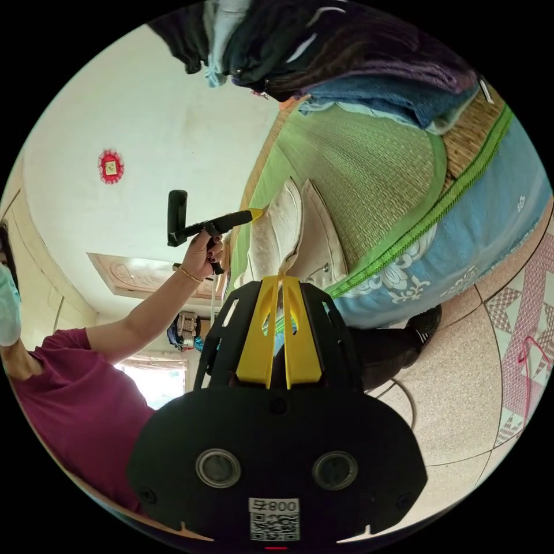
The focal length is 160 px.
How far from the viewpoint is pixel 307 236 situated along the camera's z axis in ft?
0.97

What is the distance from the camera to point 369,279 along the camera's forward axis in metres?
0.21

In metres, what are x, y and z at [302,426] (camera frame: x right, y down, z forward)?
(0.007, 0.045, 0.039)

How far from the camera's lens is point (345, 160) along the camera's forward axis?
0.23 m

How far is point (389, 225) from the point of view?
0.529ft

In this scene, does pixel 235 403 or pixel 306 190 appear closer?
pixel 235 403

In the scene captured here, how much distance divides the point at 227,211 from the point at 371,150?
1422 mm

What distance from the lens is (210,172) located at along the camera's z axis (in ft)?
3.32

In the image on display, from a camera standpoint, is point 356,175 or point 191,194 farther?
point 191,194

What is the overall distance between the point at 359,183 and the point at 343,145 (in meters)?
0.12

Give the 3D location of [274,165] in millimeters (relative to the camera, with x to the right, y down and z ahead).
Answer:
(-21, -510, 601)

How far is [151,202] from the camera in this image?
107.8 centimetres

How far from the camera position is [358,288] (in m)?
0.23

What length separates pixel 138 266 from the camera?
72.34 inches

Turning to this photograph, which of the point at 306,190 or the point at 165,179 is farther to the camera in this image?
the point at 165,179

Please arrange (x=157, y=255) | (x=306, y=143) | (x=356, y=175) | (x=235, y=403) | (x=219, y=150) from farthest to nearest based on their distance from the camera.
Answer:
(x=157, y=255)
(x=219, y=150)
(x=306, y=143)
(x=356, y=175)
(x=235, y=403)

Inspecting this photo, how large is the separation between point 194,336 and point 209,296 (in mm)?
836

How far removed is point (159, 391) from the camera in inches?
104.84

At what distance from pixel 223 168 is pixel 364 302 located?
1303 millimetres

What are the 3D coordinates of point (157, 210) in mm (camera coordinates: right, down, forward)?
(-1135, -664, 1169)

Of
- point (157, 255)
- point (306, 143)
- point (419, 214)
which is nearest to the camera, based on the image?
point (419, 214)

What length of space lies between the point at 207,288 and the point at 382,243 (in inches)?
107.97

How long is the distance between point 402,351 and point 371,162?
512mm
